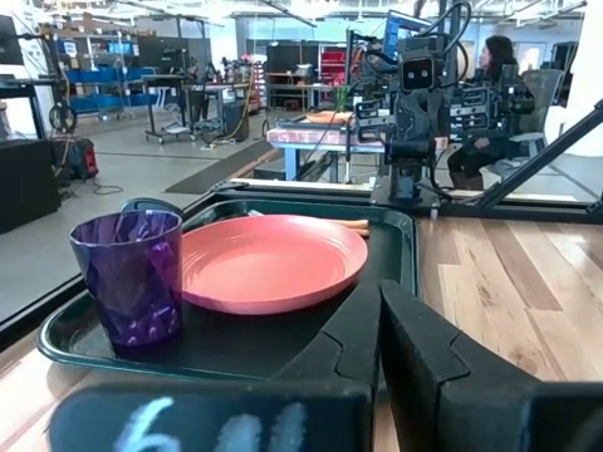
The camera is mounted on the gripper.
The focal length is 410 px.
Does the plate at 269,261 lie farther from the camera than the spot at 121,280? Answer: yes
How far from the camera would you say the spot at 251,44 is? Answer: about 531.1 cm
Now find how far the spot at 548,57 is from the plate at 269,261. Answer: about 494.5 cm
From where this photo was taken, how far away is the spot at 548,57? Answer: about 419.3 cm
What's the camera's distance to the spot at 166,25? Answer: about 533.4 cm
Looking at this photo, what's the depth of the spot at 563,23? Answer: about 407.3 cm
